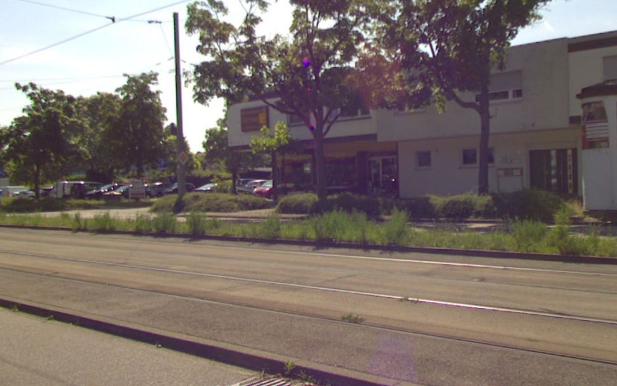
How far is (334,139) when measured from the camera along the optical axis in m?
35.9

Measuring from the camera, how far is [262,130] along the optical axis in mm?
39392

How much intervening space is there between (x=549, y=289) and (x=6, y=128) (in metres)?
47.4

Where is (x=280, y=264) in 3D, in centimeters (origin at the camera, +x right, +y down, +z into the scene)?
(-52, 127, 1175)

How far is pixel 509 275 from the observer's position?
9367 mm

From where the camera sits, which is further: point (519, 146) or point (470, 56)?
point (519, 146)

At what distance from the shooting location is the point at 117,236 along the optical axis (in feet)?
62.5

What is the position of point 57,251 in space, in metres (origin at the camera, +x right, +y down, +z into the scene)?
(-6.04, 1.37, 15.40)

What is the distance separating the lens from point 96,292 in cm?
920

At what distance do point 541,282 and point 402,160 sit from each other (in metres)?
26.7

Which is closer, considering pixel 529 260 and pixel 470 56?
pixel 529 260

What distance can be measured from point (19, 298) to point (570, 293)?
289 inches

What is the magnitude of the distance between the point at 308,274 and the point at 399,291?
2157 mm

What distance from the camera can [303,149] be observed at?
117ft

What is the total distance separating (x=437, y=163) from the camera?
1327 inches

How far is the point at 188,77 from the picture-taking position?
2879 centimetres

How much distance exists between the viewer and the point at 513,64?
2872 cm

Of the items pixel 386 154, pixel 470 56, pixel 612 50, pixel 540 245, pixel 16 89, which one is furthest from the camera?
pixel 16 89

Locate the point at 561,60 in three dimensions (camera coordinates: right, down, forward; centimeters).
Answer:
(1089, -553, 2730)

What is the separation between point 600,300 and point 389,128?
86.6 ft

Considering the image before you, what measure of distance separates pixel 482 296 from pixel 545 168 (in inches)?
961

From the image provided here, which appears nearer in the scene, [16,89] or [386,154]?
[386,154]

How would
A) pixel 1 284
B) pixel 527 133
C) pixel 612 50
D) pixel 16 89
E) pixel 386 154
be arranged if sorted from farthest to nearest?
1. pixel 16 89
2. pixel 386 154
3. pixel 527 133
4. pixel 612 50
5. pixel 1 284
